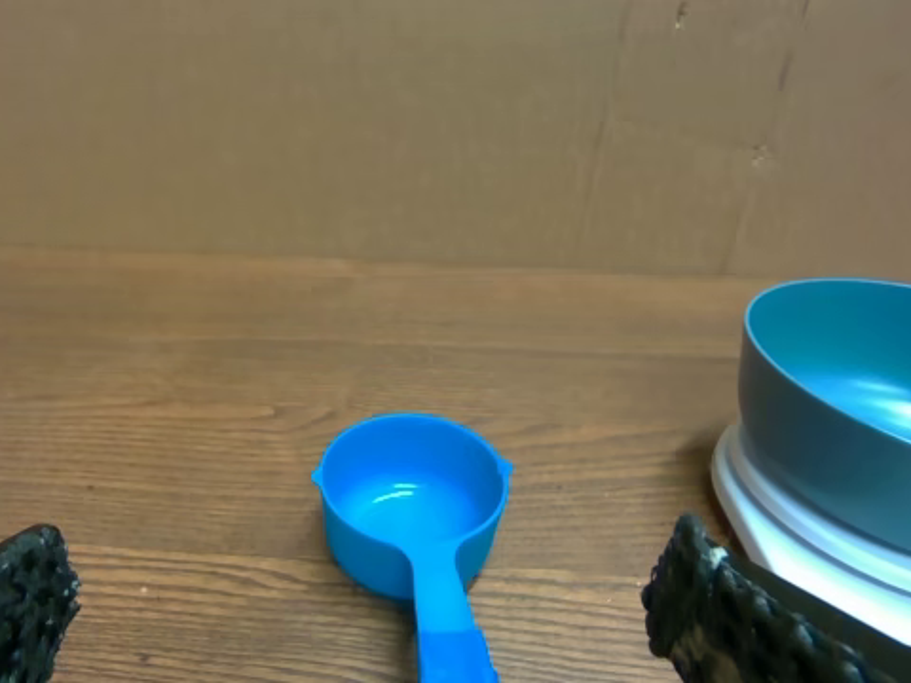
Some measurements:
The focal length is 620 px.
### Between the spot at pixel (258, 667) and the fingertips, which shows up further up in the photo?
The fingertips are further up in the photo.

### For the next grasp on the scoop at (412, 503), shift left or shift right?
The answer is right.

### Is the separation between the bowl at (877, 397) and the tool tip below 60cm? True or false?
true

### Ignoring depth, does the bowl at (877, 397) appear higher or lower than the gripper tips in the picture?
In the picture, the bowl at (877, 397) appears higher than the gripper tips.

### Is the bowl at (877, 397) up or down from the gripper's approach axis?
Shift down.

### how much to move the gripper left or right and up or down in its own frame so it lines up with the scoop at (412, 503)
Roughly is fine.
Move 2cm right and 14cm down.

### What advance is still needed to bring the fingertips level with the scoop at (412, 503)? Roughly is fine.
Approx. 18cm.

